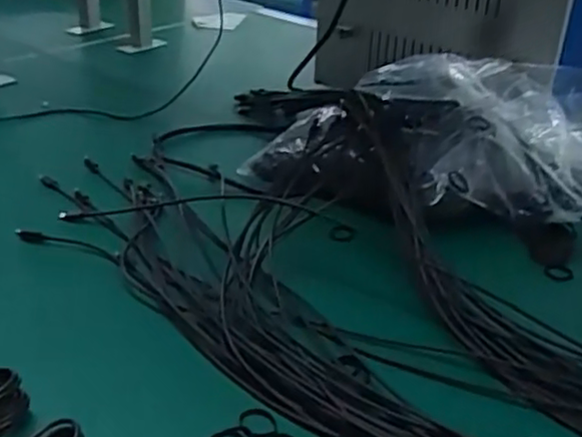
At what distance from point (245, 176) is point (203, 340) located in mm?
319

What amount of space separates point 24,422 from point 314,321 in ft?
0.776

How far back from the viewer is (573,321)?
2.027ft

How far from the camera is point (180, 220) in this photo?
697 mm

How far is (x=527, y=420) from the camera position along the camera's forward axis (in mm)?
480

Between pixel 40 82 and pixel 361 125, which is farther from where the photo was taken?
pixel 40 82

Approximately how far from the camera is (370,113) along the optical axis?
75.0 cm

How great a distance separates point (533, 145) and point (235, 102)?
0.463 m

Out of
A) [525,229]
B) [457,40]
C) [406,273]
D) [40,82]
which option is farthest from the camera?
[40,82]

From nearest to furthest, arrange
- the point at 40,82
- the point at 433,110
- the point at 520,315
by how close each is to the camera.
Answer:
the point at 520,315, the point at 433,110, the point at 40,82

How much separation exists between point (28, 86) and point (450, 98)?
720 mm

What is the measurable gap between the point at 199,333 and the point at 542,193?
0.426 metres

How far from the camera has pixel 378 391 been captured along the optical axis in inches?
19.73

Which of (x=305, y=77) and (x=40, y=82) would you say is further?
(x=40, y=82)

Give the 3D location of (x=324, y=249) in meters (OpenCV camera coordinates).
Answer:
(0.034, 0.031, 0.683)

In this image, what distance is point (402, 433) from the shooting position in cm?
46.4

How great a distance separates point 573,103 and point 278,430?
582mm

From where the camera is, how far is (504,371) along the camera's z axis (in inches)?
20.33

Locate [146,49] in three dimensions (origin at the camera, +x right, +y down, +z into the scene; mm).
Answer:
(-269, -315, 1264)

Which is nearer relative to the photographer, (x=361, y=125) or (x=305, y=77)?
(x=361, y=125)

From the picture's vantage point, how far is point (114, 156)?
841 mm

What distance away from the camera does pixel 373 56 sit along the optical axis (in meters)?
1.007

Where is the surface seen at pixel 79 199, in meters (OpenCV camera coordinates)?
(-0.233, -0.020, 0.748)
